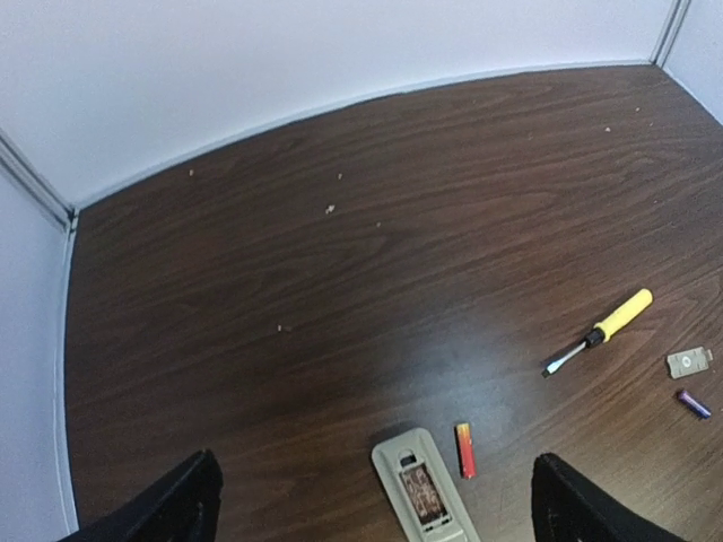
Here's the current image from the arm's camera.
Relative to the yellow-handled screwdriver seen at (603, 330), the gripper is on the left.
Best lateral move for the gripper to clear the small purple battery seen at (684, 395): left.
